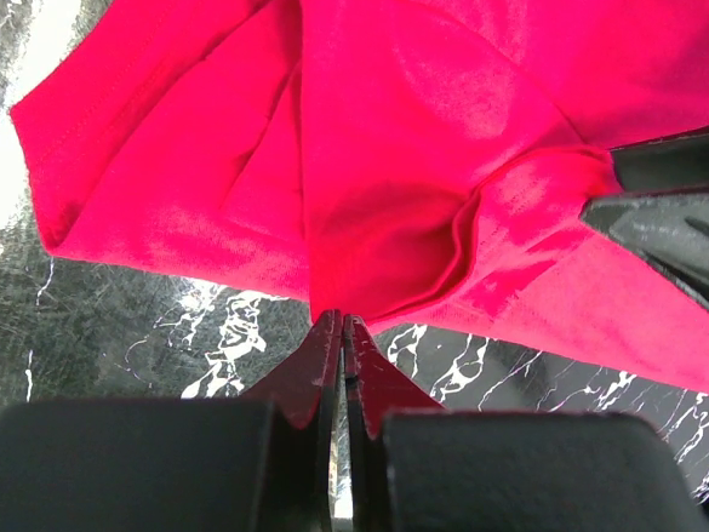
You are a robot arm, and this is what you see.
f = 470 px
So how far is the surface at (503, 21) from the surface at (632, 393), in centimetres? 32.2
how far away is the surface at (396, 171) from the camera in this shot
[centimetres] 19.1
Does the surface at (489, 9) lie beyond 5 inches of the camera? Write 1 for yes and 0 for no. 1
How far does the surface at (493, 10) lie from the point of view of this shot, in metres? 0.182
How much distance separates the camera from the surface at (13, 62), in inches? 5.7
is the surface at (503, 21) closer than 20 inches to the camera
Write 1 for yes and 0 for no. 1
